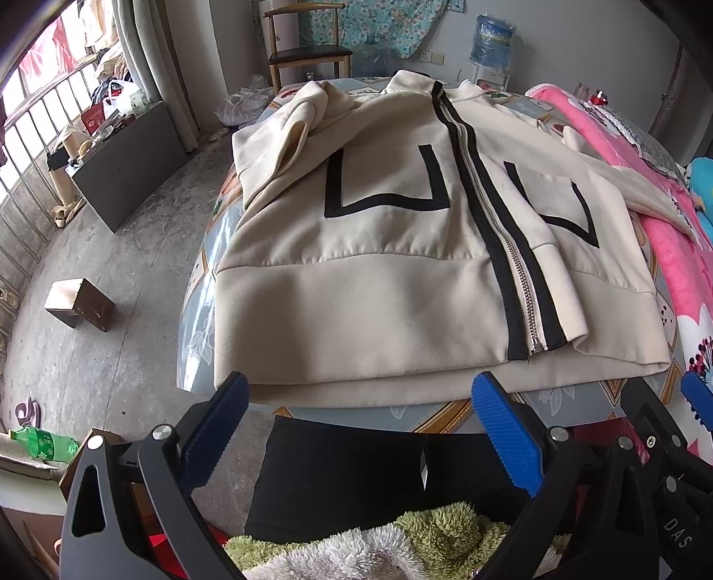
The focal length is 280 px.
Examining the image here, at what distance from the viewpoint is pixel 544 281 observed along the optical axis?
0.586ft

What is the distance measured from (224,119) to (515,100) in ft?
4.769

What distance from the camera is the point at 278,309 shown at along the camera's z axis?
0.179 m

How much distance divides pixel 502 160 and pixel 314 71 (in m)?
1.823

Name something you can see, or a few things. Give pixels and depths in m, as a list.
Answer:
- jacket (380, 249): 0.202 m

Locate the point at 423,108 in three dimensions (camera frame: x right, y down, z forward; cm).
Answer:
(10.1, -27.6, 34.3)

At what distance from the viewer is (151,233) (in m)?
0.898

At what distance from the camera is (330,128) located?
27.5cm

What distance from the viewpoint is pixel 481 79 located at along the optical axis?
125.8cm

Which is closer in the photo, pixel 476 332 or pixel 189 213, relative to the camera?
pixel 476 332

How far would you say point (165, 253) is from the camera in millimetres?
837

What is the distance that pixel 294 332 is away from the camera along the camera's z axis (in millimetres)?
175

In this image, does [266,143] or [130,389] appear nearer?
[266,143]

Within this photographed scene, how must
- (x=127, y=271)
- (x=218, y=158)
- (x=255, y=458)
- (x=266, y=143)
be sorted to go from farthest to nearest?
(x=218, y=158) > (x=127, y=271) > (x=255, y=458) > (x=266, y=143)

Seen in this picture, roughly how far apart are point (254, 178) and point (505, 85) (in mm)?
1920

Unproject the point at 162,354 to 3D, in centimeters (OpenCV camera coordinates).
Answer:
(-57.4, 18.4, 65.1)

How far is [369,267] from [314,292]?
0.043 meters

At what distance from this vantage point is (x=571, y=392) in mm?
164
